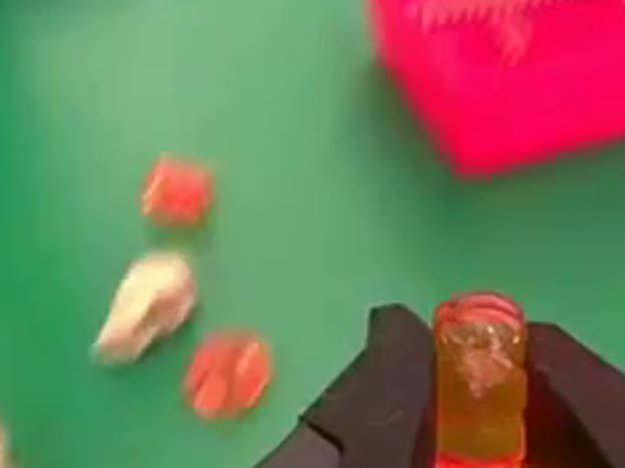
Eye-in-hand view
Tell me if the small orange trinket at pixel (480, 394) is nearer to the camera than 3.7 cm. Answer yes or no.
no

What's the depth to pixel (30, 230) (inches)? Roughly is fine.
12

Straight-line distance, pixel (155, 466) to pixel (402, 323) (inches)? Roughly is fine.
7

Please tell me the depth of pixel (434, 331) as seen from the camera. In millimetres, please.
97

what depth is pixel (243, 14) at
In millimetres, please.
396

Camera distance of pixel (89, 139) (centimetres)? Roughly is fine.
34

